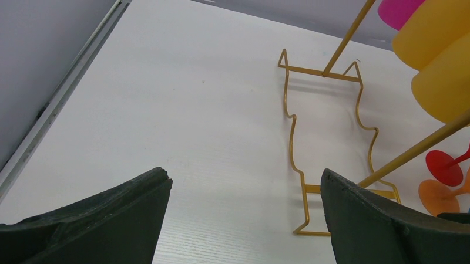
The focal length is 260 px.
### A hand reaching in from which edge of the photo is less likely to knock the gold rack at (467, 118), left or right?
left

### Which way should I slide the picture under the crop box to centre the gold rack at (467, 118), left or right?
left

